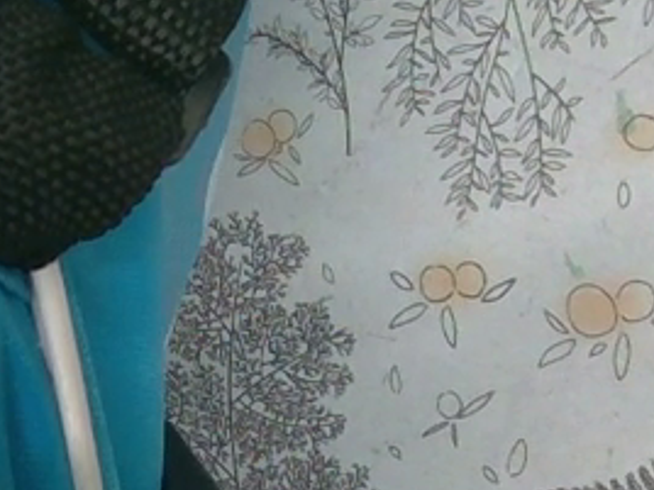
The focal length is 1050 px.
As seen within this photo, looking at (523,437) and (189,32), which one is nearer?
(189,32)

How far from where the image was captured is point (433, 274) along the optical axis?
280 millimetres

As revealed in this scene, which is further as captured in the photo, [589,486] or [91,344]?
[589,486]

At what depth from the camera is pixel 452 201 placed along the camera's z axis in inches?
10.91

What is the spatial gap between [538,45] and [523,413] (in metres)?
0.090

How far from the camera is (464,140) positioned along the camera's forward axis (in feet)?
0.902

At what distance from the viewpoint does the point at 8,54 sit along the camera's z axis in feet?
0.281

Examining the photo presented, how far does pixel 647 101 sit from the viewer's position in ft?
0.864

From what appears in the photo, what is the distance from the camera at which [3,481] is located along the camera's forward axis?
3.29 inches

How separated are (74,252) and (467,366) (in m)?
0.199

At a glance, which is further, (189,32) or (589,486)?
(589,486)

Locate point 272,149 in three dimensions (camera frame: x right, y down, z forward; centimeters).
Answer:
(-1.6, -2.6, 28.9)

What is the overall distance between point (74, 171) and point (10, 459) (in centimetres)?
2.5

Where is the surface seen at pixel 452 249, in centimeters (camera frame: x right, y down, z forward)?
(3.0, 0.2, 27.8)

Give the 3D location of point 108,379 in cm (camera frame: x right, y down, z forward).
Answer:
(-2.0, 1.2, 9.4)

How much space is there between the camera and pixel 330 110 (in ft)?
0.931

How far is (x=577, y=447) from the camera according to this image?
0.273 m

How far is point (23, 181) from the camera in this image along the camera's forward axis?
0.277ft

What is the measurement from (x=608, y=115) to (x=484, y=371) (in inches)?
2.69

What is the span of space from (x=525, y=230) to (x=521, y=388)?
0.040m
